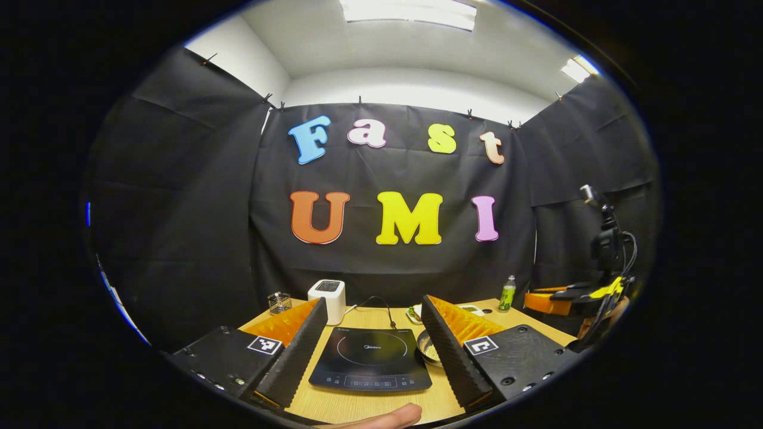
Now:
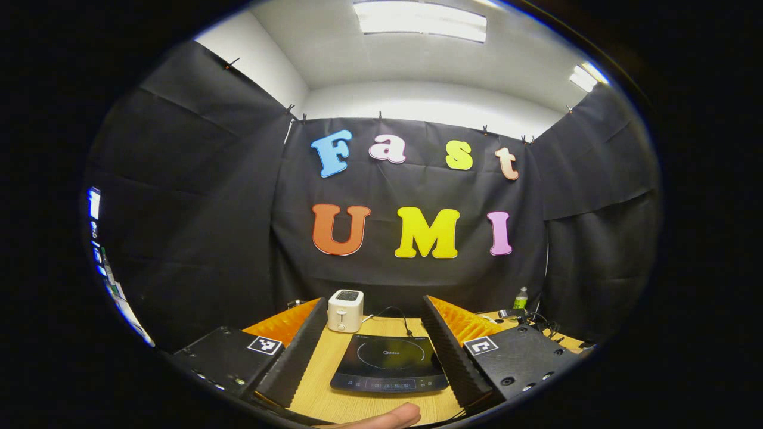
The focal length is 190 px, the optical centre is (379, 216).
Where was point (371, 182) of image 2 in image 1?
[350, 167]
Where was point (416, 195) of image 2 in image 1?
[397, 180]
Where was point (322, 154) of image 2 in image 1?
[299, 141]
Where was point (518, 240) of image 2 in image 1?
[504, 225]
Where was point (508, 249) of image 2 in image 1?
[494, 235]
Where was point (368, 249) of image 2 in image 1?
[348, 236]
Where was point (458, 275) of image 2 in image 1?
[442, 262]
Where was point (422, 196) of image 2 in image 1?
[403, 181]
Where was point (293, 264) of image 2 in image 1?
[274, 255]
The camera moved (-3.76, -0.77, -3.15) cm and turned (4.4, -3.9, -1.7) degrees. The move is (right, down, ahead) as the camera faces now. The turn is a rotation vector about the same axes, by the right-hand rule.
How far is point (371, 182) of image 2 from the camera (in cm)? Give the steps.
In image 1: (350, 167)
Lens distortion: too large to triangulate
Estimated depth ~ 102.0 cm
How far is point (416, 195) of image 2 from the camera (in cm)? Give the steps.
In image 1: (397, 180)
Lens distortion: small
Without the rotation = (397, 180) rotated by (-4.4, 3.9, 1.7) degrees = (411, 195)
Shift in x = 411 - 416 = -5 px, too small to triangulate
Estimated depth ~ 100.6 cm
